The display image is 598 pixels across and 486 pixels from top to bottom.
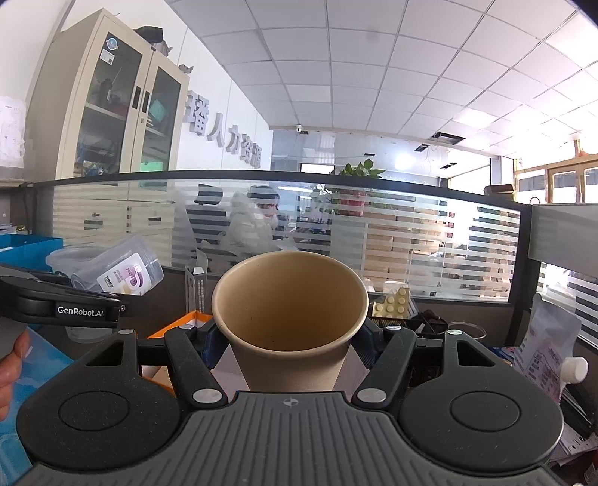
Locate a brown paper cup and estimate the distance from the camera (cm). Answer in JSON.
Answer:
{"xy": [289, 313], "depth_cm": 14.7}

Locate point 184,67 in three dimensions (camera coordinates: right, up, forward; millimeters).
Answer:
(-608, 1053, 1294)

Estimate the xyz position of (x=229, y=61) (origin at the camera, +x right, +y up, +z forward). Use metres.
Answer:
(-0.643, 2.030, 2.501)

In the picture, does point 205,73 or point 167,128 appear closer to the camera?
point 167,128

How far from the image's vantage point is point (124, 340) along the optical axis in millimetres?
77

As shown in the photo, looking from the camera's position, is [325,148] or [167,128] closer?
[167,128]

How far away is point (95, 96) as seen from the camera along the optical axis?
77.2 cm

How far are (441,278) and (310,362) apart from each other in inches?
19.29

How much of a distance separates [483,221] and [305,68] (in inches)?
114.02

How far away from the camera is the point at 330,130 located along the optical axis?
180.92 inches

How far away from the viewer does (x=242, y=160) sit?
366.1cm

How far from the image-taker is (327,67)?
2517mm

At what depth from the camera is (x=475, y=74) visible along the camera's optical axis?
1.934 meters

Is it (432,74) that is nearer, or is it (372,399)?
(372,399)

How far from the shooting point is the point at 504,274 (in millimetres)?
457

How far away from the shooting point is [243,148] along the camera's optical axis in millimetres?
3647

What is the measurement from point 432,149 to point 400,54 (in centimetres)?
305.1

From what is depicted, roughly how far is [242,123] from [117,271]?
371.5cm
